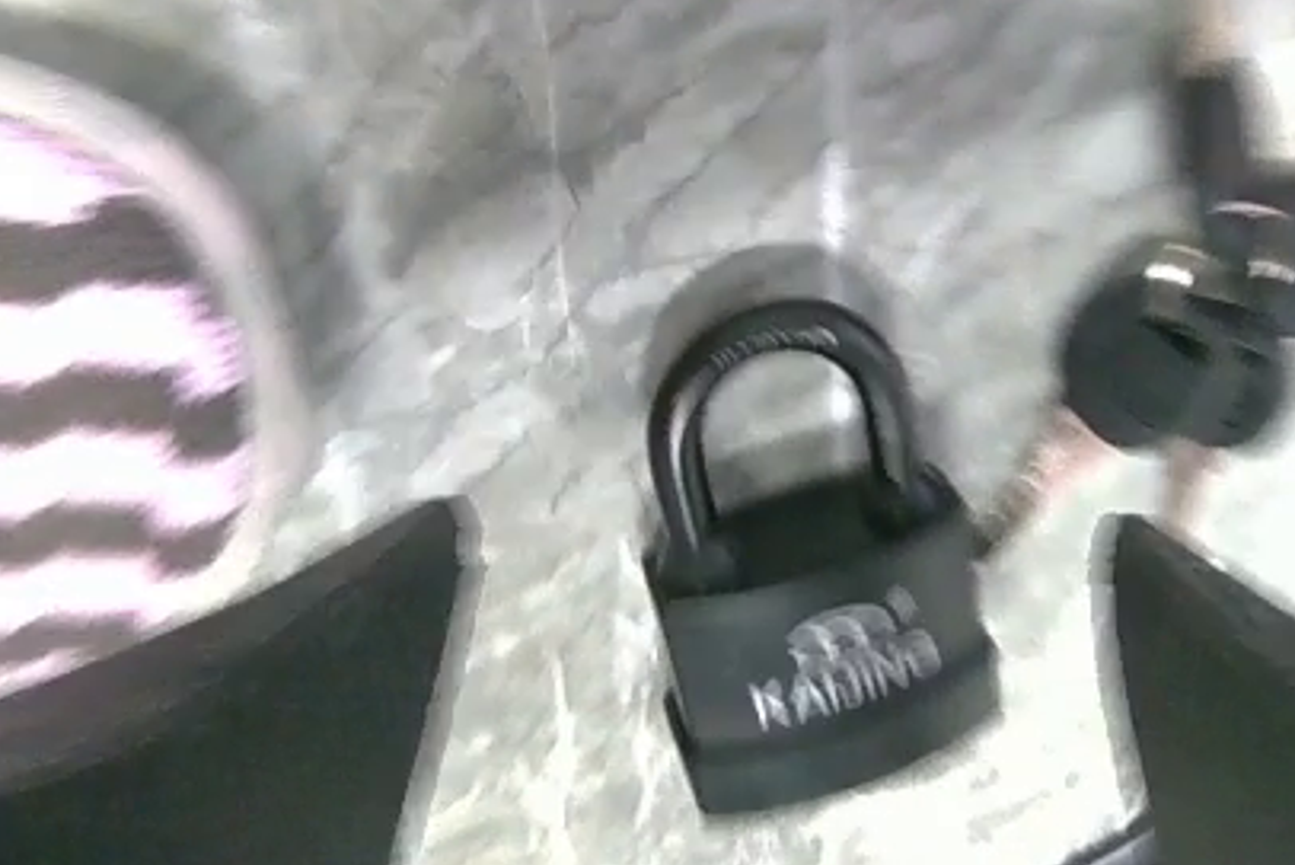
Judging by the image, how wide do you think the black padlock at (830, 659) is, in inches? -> From the image, the width of the black padlock at (830, 659) is estimated at 2.1 in.
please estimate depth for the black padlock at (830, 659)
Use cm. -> The black padlock at (830, 659) sits 20.0 cm from the camera.
